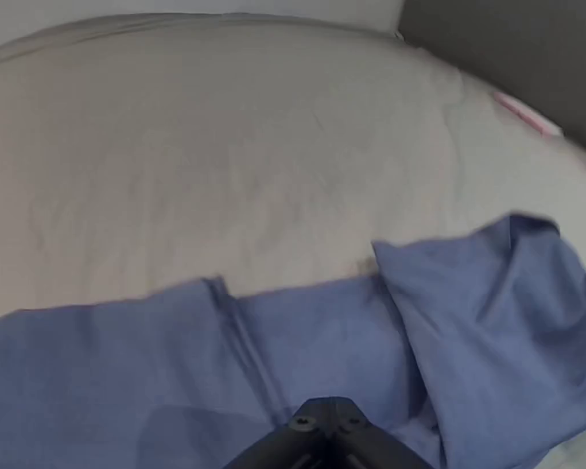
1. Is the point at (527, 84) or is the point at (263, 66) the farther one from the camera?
the point at (527, 84)
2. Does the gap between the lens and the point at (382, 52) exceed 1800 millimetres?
no
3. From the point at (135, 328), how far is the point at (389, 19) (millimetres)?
approx. 1587 millimetres
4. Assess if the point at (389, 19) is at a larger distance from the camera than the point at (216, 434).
yes
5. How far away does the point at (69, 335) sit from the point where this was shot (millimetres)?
approx. 149 millimetres
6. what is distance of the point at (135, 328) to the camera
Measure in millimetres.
approx. 160 millimetres
